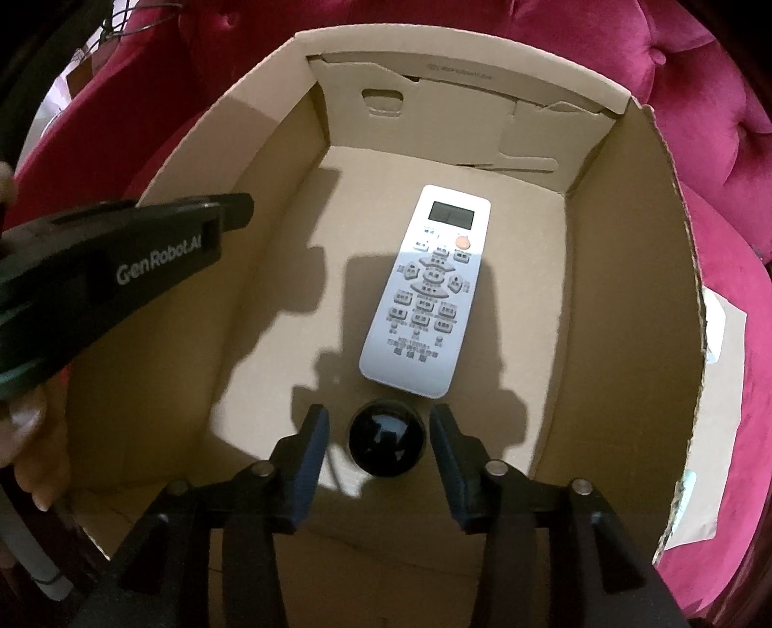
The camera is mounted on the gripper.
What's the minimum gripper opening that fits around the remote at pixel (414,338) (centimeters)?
4.7 cm
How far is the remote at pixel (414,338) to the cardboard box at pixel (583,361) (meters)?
0.095 m
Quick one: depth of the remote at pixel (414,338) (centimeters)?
14.7 cm
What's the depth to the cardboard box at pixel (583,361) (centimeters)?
13.5 cm
